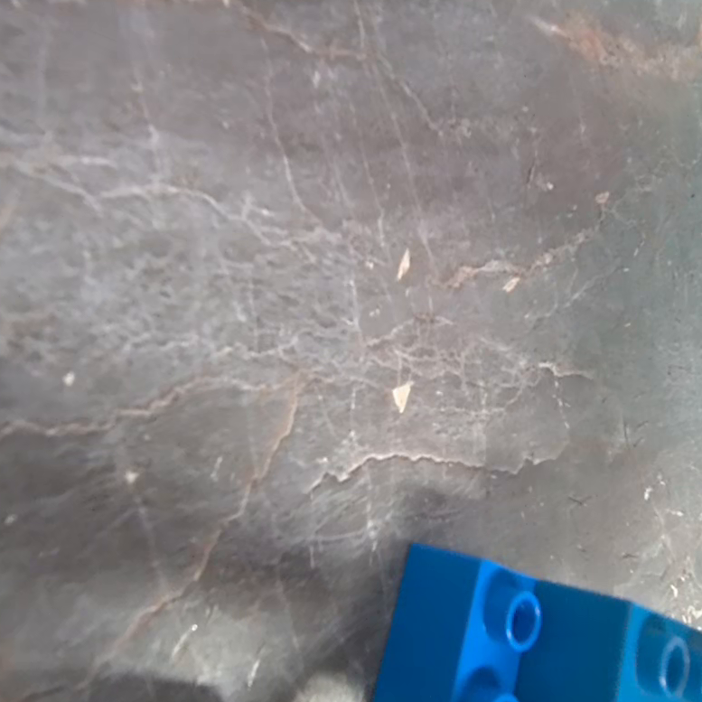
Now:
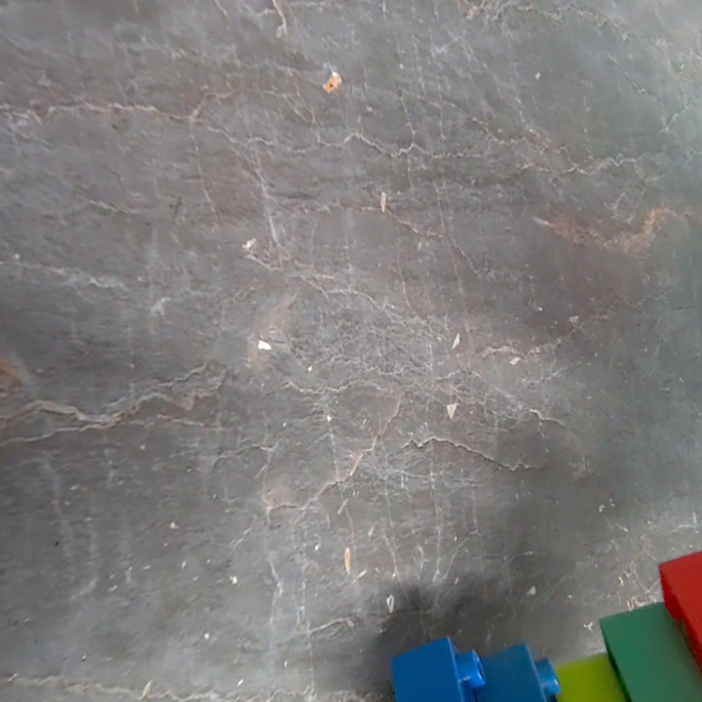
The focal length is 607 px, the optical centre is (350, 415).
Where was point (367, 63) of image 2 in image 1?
out of view
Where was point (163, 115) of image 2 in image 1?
out of view
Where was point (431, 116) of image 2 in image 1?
out of view
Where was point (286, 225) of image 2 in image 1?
out of view
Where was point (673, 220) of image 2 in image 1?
out of view
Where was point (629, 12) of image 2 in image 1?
out of view
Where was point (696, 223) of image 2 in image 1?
out of view
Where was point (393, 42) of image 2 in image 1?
out of view
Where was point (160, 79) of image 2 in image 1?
out of view
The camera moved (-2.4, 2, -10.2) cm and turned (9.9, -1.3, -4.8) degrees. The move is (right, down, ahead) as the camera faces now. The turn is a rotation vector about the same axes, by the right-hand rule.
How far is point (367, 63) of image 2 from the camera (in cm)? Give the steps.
In image 1: out of view, so can't triangulate
Depth ≈ 21.3 cm
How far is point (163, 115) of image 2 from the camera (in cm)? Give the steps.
In image 1: out of view, so can't triangulate
Depth ≈ 16.6 cm
